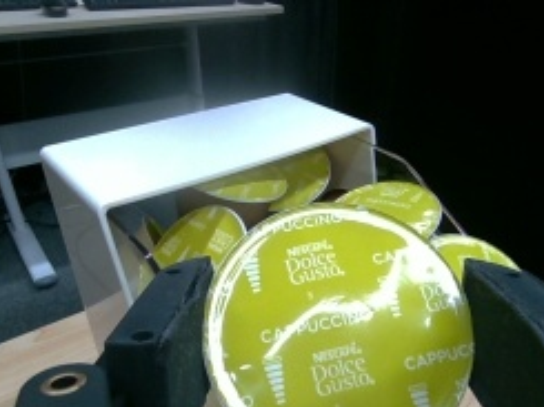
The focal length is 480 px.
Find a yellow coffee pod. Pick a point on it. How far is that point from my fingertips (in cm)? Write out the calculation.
Where the fingertips would meet: pixel (329, 299), depth ≈ 11.4 cm
Yellow coffee pod: pixel (338, 348), depth ≈ 7.9 cm
Forward = object depth - fingertip depth = 7.9 - 11.4 = -3.5 cm
Right of the fingertips ≈ -0.1 cm
Down from the fingertips ≈ 0.6 cm
Straight-line distance = √(forward² + right² + down²) = √((-3.5)² + (-0.1)² + 0.6²) = 3.6 cm
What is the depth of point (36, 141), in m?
1.634
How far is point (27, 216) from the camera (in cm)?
185.0
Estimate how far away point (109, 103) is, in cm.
178.9
